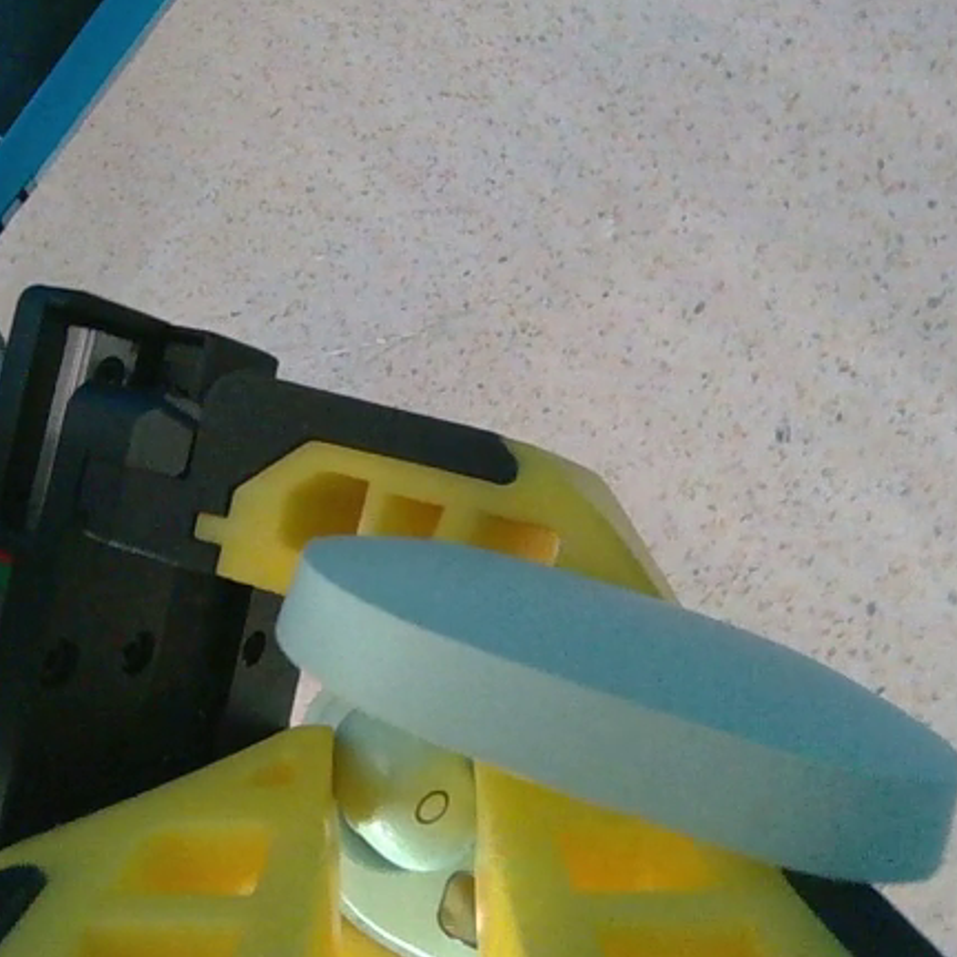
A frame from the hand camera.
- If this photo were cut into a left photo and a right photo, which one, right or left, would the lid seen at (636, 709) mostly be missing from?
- left
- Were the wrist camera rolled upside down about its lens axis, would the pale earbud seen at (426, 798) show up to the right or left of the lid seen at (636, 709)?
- right
